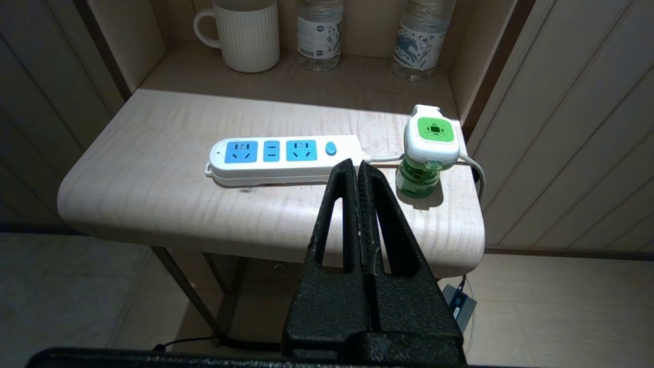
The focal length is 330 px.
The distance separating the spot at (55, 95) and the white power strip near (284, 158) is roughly 25.7 inches.
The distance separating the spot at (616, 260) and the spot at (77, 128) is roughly 71.4 inches.
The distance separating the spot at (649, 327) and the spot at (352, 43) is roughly 54.0 inches.
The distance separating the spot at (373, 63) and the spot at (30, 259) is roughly 52.2 inches.
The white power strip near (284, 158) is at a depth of 14.6 inches.
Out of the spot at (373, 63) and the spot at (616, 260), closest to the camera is the spot at (373, 63).
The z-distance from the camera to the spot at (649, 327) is 42.7 inches.
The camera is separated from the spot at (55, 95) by 27.7 inches.
